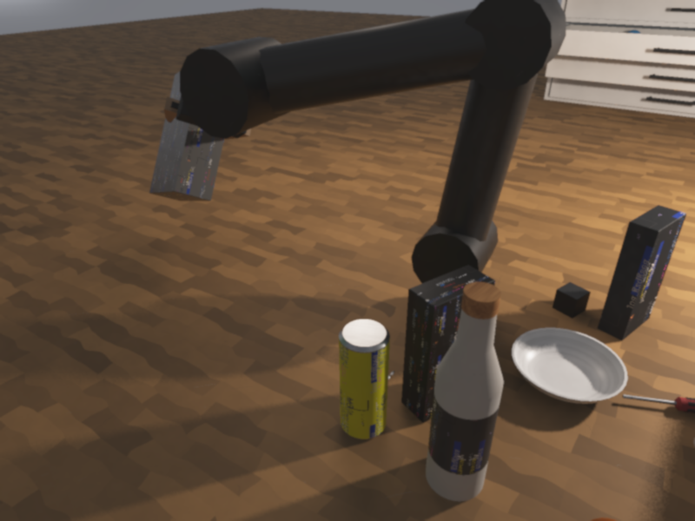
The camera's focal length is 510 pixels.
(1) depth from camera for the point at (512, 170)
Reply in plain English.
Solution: The point at (512, 170) sits 131.4 cm from the camera.
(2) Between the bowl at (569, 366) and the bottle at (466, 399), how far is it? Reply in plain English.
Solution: The real-world distance between the bottle at (466, 399) and the bowl at (569, 366) is approximately 30.0 cm.
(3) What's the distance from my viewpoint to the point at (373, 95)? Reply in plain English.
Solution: From the look of it, the point at (373, 95) is 56.7 cm from the camera.
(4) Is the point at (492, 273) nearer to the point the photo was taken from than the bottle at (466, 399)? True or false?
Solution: false
